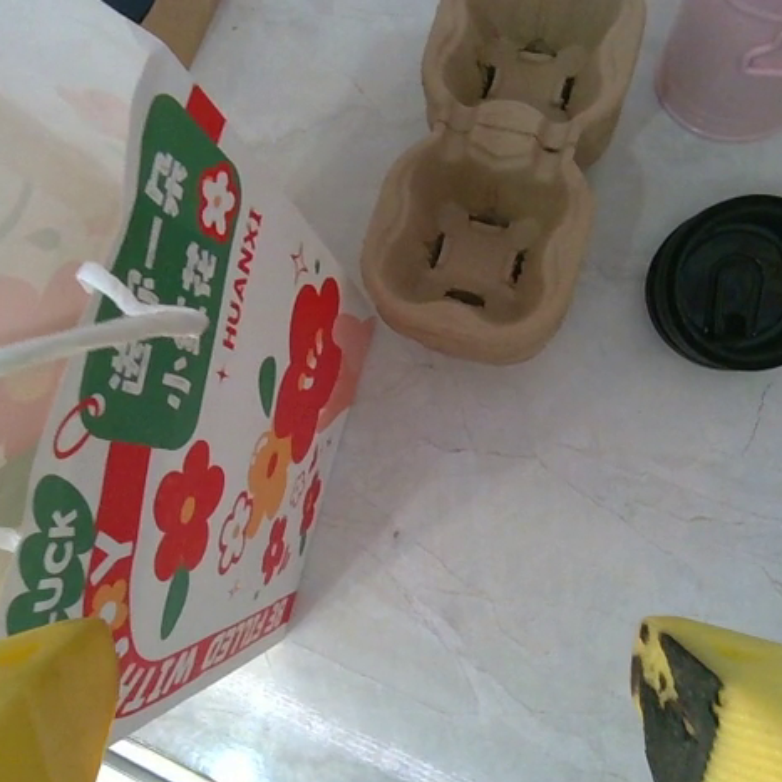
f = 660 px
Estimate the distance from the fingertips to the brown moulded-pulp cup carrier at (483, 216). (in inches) It's 12 inches.
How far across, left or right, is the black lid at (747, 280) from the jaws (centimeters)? 21 centimeters right to line up with the black lid at (747, 280).
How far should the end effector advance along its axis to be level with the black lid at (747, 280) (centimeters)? Looks like 28 centimeters.
